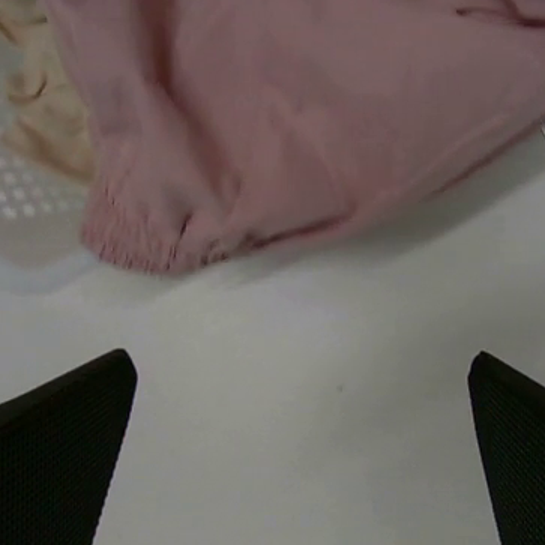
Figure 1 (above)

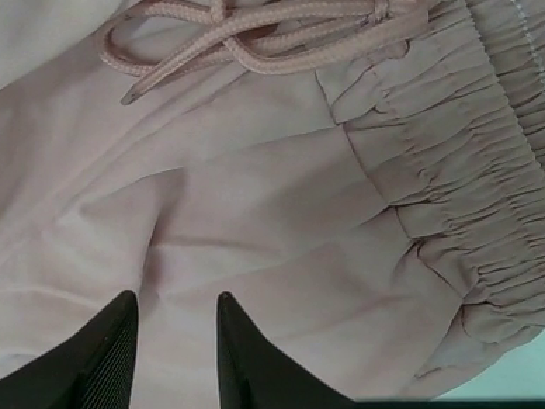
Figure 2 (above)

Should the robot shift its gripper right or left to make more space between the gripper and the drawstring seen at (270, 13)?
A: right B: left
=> B: left
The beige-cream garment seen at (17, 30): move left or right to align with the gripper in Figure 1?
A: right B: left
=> A: right
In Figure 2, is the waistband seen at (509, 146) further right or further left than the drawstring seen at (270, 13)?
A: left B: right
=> B: right
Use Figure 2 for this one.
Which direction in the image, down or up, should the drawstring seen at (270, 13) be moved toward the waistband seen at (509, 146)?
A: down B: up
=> A: down
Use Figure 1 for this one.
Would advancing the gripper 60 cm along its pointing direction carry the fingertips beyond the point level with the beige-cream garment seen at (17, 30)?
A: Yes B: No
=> A: Yes
